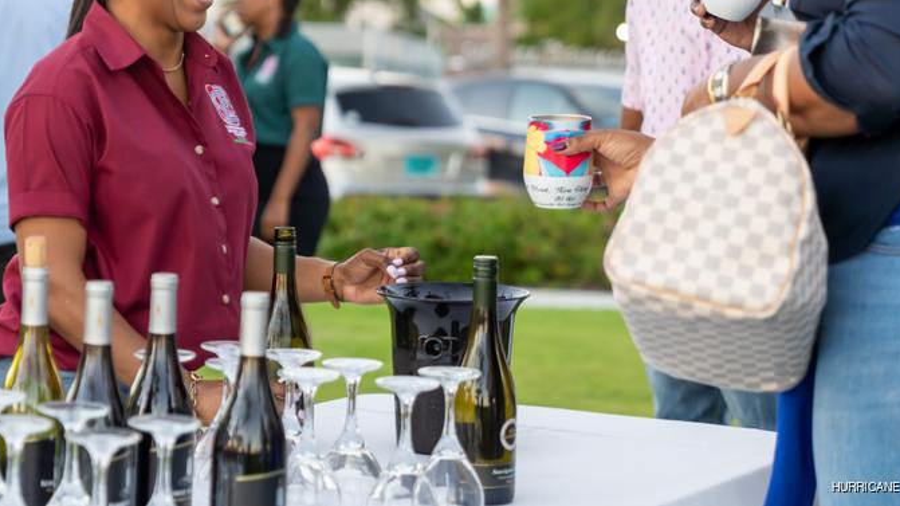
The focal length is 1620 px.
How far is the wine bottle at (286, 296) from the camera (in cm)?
315.4
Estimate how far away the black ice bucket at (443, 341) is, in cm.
276.6
